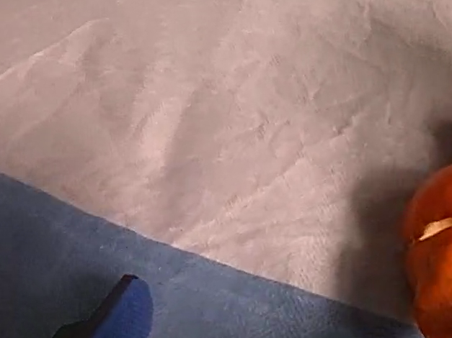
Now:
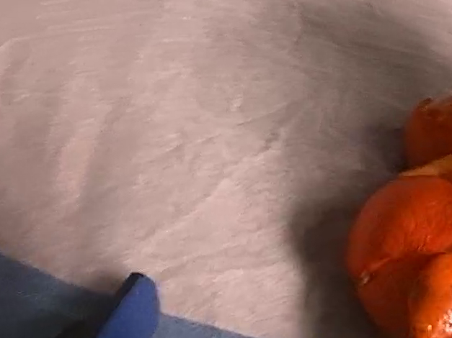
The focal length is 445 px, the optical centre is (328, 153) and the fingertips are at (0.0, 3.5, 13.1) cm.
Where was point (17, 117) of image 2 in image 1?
[102, 91]
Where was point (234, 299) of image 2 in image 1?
[306, 261]
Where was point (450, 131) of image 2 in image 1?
out of view
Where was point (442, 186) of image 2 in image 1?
out of view
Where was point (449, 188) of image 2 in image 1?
out of view
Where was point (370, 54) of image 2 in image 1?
[433, 56]
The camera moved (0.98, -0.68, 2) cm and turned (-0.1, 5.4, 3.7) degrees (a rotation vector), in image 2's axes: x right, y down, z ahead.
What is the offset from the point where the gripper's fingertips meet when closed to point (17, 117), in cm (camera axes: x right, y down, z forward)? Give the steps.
In image 1: (102, 91)
Lens distortion: too large to triangulate
Depth ≈ 16.0 cm
Right of the camera ≈ -13.7 cm
Down from the camera ≈ -1.6 cm
Offset = (right, down, depth) − fingertips = (-13.7, -1.6, 16.0) − (0.0, 3.5, 13.1) = (-13.7, -5.1, 2.9) cm
If I closed now, would that point be between the fingertips? no
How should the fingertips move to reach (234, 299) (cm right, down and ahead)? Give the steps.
In image 1: (306, 261)
Lens distortion: too large to triangulate
Depth ≈ 13.1 cm
Right of the camera ≈ -2.9 cm
Down from the camera ≈ 4.6 cm
Offset = (right, down, depth) − fingertips = (-2.9, 4.6, 13.1) − (0.0, 3.5, 13.1) = (-2.9, 1.1, 0.0) cm
If I closed now, would that point be between the fingertips? maybe
